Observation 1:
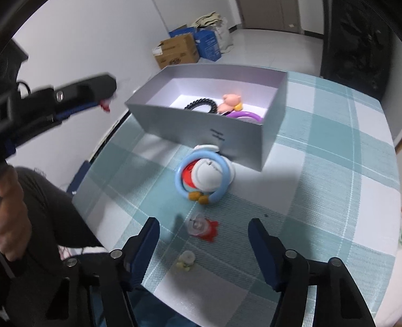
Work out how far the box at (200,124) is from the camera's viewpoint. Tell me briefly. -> The camera depth at the box at (200,124) is 0.15 m.
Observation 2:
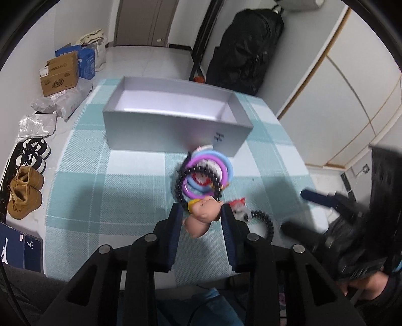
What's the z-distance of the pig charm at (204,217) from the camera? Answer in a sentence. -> The camera depth at the pig charm at (204,217) is 0.11 m.
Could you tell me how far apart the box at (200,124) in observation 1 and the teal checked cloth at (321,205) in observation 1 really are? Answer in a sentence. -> The segment joining the box at (200,124) in observation 1 and the teal checked cloth at (321,205) in observation 1 has a length of 0.13 m.
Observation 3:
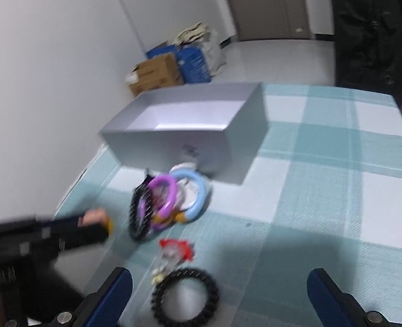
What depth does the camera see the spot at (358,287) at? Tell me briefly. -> The camera depth at the spot at (358,287) is 0.10 m.
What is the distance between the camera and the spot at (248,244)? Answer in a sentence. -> The spot at (248,244) appears at a camera distance of 0.16 m.
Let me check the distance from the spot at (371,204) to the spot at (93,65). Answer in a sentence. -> The distance separating the spot at (371,204) and the spot at (93,65) is roughly 1.28 m.
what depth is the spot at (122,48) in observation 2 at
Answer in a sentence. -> The depth of the spot at (122,48) in observation 2 is 1.44 m.
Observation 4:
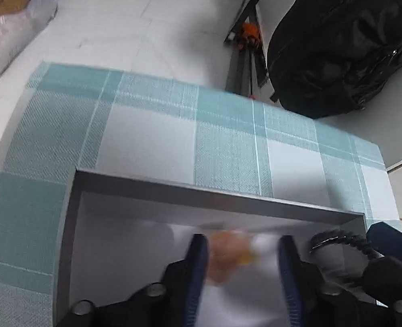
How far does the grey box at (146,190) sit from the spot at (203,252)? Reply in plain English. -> Straight-line distance, the spot at (203,252) to the grey box at (146,190): 0.04 m.
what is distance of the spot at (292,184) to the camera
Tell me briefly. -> The spot at (292,184) sits 0.22 m from the camera.
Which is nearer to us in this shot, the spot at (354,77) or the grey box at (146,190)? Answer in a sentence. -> Checking the spot at (354,77) against the grey box at (146,190), the one with less depth is the grey box at (146,190).
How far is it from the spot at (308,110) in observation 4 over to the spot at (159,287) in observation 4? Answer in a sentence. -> From the spot at (308,110) in observation 4 to the spot at (159,287) in observation 4 it is 0.46 m.
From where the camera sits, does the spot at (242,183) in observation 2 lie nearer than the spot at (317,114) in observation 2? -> yes
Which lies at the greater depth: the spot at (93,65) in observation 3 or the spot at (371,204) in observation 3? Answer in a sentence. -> From the camera's viewpoint, the farther of the spot at (93,65) in observation 3 and the spot at (371,204) in observation 3 is the spot at (93,65) in observation 3.
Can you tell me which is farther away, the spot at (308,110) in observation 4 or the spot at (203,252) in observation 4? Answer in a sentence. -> Between the spot at (308,110) in observation 4 and the spot at (203,252) in observation 4, the more distant from the lens is the spot at (308,110) in observation 4.
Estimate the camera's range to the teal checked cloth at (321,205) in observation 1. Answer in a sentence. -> The distance between the lens and the teal checked cloth at (321,205) in observation 1 is 0.12 m.
